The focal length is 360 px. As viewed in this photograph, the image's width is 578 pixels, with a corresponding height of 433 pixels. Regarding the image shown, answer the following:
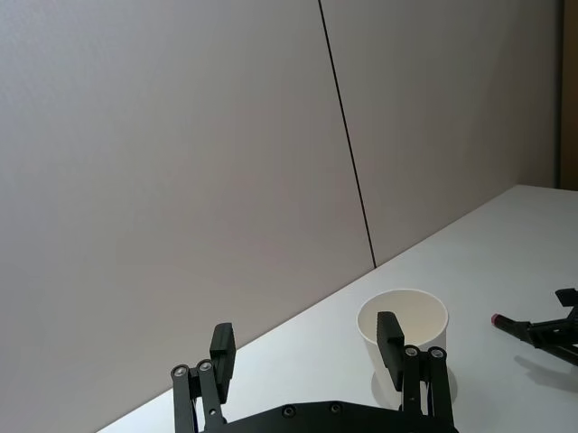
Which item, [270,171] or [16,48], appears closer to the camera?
[16,48]

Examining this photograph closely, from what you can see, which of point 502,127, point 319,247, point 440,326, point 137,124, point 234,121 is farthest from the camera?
point 502,127

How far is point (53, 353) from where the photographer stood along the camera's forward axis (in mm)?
447

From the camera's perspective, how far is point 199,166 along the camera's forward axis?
0.481 metres

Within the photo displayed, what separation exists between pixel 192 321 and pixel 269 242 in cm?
16.7

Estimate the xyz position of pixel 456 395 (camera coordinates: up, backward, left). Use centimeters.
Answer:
(-19.9, -39.4, -18.9)

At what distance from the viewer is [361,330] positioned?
1.219 feet

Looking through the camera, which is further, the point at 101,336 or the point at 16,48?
the point at 101,336

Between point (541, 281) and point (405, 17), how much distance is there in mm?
465

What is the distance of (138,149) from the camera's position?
0.439 m

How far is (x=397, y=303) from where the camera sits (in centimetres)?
38.8

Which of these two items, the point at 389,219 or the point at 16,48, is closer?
the point at 16,48

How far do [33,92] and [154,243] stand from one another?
0.713 ft

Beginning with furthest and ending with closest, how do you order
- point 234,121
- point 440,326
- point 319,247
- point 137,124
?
point 319,247
point 234,121
point 137,124
point 440,326

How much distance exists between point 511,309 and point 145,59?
0.575 m

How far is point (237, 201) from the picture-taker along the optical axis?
0.521m

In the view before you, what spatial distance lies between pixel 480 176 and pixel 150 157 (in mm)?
685

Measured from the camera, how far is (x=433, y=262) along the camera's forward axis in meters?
0.643

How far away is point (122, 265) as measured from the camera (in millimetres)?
463

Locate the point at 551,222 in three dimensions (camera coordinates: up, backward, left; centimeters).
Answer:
(-0.8, -64.8, -48.5)

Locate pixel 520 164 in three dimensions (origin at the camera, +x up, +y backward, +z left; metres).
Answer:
(0.128, -0.843, -0.557)

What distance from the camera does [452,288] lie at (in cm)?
56.5

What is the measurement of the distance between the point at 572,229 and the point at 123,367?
0.756m
